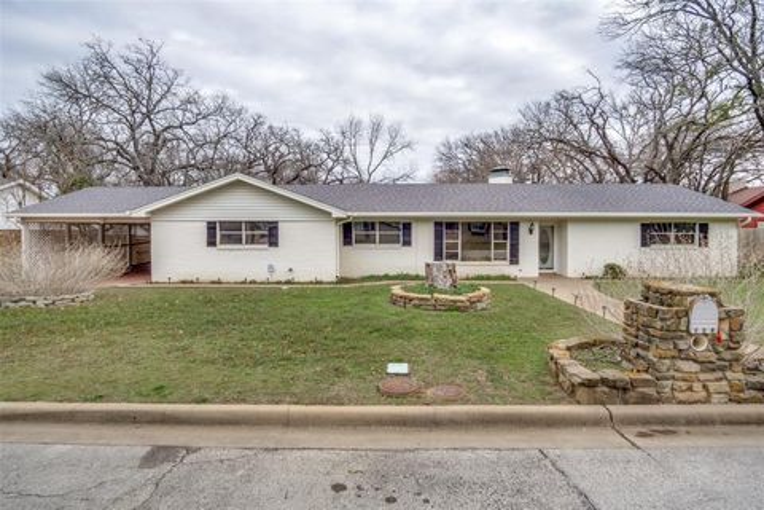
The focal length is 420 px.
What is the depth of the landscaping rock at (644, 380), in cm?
397.9
